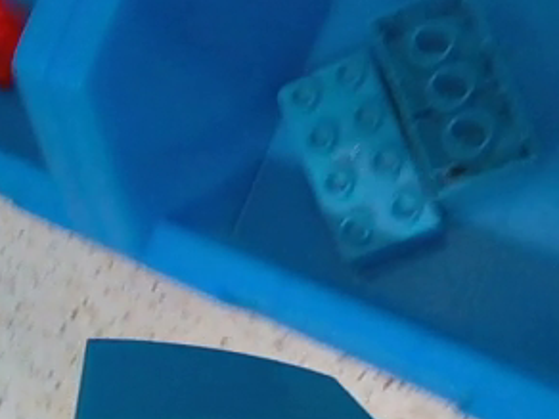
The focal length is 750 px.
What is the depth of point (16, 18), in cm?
29.7
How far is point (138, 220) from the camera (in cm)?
21.5
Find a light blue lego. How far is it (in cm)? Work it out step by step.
Position in the image: (466, 127)
Edge pixels: (399, 111), (499, 68)
Size in pixels = √((499 − 399)² + (111 − 68)²) = 109 px
Real size ≈ 3.3 cm
Depth = focal length × real size / size in pixels = 750 × 3.3 / 109 = 22.7 cm
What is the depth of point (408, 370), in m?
0.19
